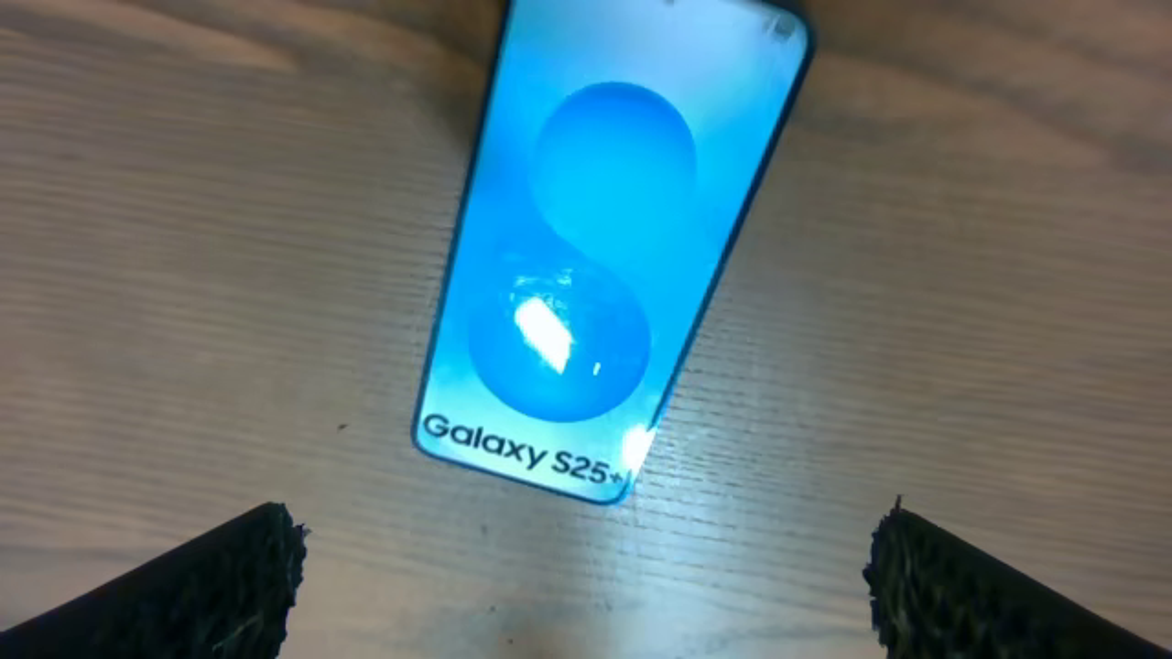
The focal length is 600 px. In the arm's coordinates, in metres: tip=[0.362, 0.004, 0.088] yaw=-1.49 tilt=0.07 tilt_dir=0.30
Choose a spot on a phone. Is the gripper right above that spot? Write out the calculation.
Phone: at (645, 85)
Going straight down, the gripper lands at: (592, 329)
Gap right in the image ≈ 0.014 m
Gap up in the image ≈ 0.068 m
Image right, in the arm's axes = (cos(yaw), sin(yaw)) = (cos(-1.49), sin(-1.49)) = (0.081, -0.997)
Image up, in the arm's axes = (-sin(yaw), cos(yaw)) = (0.997, 0.081)
Move = gap right × image right + gap up × image up = 0.014 × (0.081, -0.997) + 0.068 × (0.997, 0.081) = (0.069, -0.008) m
Goal = tip + move = (0.362, 0.004) + (0.069, -0.008) = (0.431, -0.004) m
Distance to move = √(0.069² + (-0.008)²) = 0.069 m
Lined up (within 0.02 m)? 0.069 ≥ 0.02, so no
